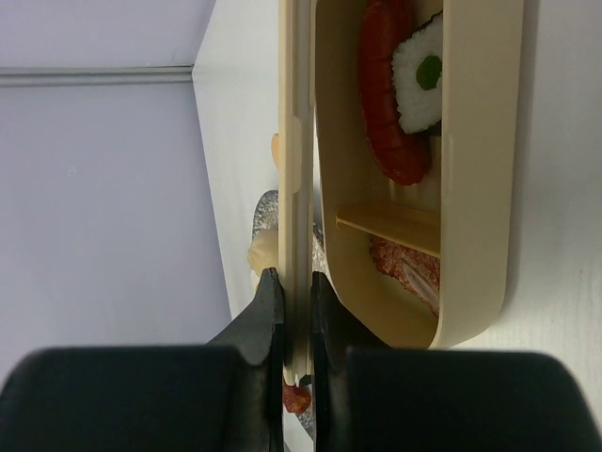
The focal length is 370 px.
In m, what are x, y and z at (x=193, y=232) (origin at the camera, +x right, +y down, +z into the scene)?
(-0.271, 0.005, 0.896)

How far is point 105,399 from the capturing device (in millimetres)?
31

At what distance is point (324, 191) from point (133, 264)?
2.489ft

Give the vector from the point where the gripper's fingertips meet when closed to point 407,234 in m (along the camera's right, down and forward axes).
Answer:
(0.052, -0.017, 0.030)

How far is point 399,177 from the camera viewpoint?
0.614 ft

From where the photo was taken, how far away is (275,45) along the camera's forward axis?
0.363 meters

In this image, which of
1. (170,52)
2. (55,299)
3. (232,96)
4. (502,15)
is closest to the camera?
(502,15)

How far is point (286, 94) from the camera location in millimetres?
110

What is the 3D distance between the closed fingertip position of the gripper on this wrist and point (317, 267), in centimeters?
18.8

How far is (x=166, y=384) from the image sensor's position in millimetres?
32

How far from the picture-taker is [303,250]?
0.117 meters

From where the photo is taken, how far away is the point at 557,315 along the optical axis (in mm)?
144

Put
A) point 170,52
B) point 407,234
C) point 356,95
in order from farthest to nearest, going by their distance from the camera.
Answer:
point 170,52
point 356,95
point 407,234

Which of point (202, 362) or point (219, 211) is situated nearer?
point (202, 362)

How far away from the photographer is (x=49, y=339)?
2.620 feet

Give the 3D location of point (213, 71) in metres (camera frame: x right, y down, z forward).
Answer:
(-0.157, -0.272, 0.627)

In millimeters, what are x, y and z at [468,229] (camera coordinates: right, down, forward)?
(63, 0, 140)

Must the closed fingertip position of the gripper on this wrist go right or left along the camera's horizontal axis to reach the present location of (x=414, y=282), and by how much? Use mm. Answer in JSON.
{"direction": "right", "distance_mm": 63}

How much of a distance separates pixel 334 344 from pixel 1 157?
3.022ft

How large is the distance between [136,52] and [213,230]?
41.5cm

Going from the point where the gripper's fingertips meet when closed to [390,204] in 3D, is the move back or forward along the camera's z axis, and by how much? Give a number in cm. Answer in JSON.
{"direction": "forward", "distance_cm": 7.3}

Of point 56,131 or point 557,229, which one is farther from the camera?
point 56,131

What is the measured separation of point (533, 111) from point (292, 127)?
0.097 meters

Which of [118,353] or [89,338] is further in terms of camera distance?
[89,338]

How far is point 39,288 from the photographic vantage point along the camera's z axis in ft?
2.566

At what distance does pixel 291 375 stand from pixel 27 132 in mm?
885

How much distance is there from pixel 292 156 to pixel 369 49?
0.329 ft
